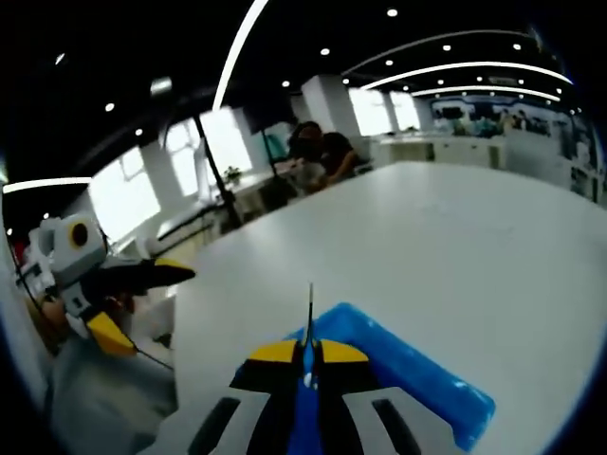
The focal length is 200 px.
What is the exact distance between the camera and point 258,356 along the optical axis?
79mm

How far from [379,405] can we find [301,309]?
0.223m

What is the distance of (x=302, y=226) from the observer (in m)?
0.528

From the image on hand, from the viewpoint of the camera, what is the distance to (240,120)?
3.245 meters

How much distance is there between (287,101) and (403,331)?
1.838 m

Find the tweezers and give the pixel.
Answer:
[310,303]

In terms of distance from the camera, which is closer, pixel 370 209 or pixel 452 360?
pixel 452 360

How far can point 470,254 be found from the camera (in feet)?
0.781

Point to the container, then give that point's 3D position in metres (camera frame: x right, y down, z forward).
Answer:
[417,380], at (0.088, 0.109, 0.113)

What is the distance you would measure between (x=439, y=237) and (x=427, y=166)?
67.1cm

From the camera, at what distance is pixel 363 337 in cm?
16.8

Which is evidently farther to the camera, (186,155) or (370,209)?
(186,155)

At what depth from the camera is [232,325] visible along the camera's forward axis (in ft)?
0.872

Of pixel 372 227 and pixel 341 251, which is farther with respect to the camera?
pixel 372 227

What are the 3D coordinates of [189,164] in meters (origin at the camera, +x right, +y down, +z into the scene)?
(-2.185, -1.459, 3.081)

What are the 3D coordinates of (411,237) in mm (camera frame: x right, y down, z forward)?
(192, -10, 334)

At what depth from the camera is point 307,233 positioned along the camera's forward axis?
47.5 centimetres

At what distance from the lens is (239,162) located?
3524 mm

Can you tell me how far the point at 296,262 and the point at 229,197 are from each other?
1.910 feet
